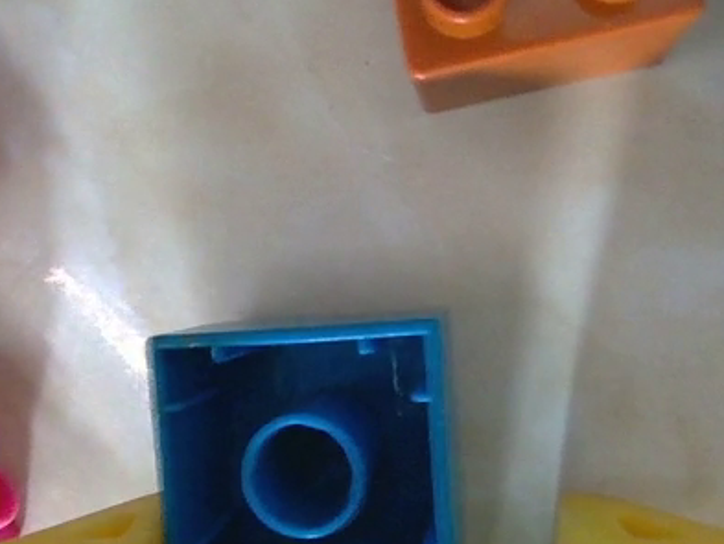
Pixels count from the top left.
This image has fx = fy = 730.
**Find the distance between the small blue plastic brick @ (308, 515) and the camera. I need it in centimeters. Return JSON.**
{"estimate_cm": 8.1}

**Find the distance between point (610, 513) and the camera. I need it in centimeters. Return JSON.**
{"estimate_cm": 8.2}

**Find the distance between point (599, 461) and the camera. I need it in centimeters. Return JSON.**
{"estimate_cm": 9.3}

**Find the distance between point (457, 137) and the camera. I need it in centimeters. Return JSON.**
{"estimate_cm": 9.6}

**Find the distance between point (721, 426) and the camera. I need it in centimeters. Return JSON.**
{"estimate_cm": 9.1}

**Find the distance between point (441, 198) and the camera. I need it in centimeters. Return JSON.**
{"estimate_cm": 9.6}

